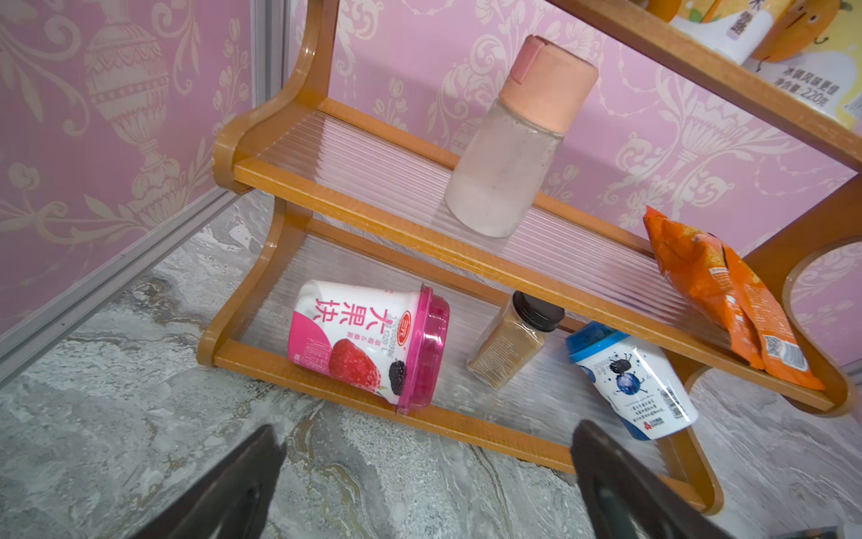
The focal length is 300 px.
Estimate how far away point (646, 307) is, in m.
0.25
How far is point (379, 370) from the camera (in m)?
0.22
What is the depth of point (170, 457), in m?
0.20
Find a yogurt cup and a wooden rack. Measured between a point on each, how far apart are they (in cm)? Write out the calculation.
Yogurt cup: pixel (366, 335), depth ≈ 22.0 cm
Wooden rack: pixel (285, 147), depth ≈ 21.5 cm
Offset in the image plane ≈ 13.8 cm
Depth offset = 22.0 - 21.5 = 0.5 cm
Straight-line distance = √(offset in the image plane² + depth offset²) = √(13.8² + 0.5²) = 13.8 cm
